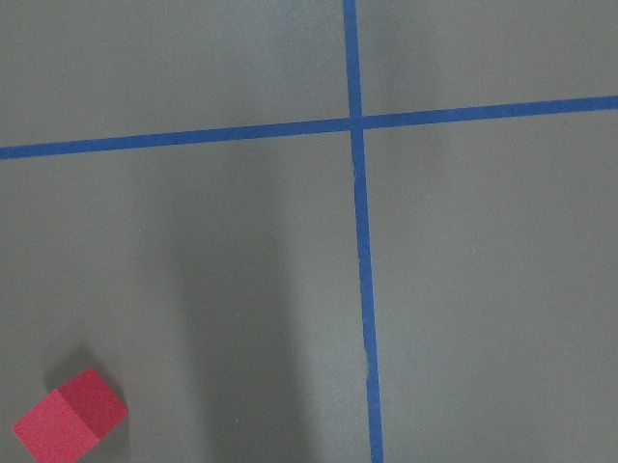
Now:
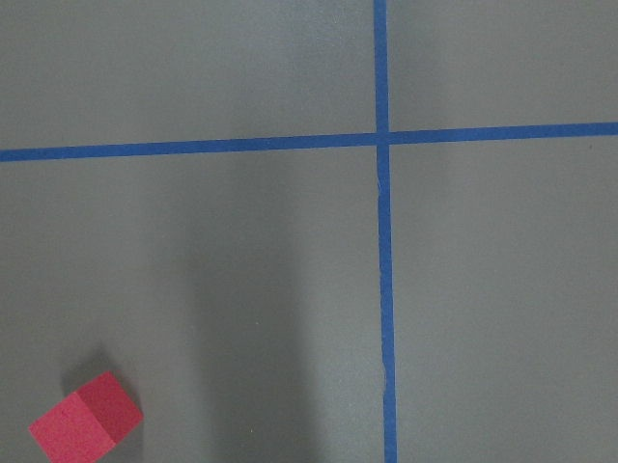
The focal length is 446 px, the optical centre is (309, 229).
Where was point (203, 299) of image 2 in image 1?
[183, 292]
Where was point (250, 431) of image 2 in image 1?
[236, 421]
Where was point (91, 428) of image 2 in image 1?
[73, 425]
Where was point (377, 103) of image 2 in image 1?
[349, 88]
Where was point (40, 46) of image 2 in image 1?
[6, 42]
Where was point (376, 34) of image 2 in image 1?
[345, 17]
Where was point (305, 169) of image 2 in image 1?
[280, 157]
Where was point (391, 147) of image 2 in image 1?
[365, 131]
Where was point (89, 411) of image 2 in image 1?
[71, 408]
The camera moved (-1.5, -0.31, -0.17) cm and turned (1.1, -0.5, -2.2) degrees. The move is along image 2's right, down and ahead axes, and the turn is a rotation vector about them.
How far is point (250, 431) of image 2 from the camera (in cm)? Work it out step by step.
In image 1: (236, 421)
Lens distortion: small
Corrected for the turn = (236, 421) rotated by (-1.1, 0.5, 2.2) degrees = (232, 428)
Parallax in x = 232 - 250 = -18 px
Pixels from centre = 232 - 309 = -77 px
Depth = (focal length × move right - pixels from centre × move ahead) / parallax = (446 × (-1.5) - (-77) × (-0.17)) / (-18) = (-669 - 13.09) / (-18) = -682.09 / (-18) = 37.9 cm
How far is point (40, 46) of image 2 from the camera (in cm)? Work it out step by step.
In image 1: (6, 42)
Lens distortion: small
Corrected for the turn = (6, 42) rotated by (-1.1, 0.5, 2.2) degrees = (21, 42)
Parallax in x = 21 - 40 = -19 px
Pixels from centre = 21 - 309 = -288 px
Depth = (focal length × move right - pixels from centre × move ahead) / parallax = (446 × (-1.5) - (-288) × (-0.17)) / (-19) = (-669 - 48.96) / (-19) = -717.96 / (-19) = 37.8 cm
